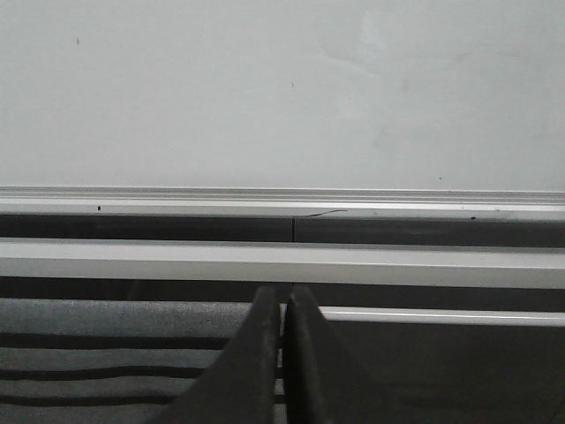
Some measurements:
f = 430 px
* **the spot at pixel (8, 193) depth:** 25.9 cm
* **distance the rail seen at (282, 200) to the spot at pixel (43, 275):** 17.0 cm
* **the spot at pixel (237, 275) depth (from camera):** 29.1 cm
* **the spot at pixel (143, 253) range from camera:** 28.4 cm
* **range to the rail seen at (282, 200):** 25.8 cm
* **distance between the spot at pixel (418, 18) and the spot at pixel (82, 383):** 37.2 cm
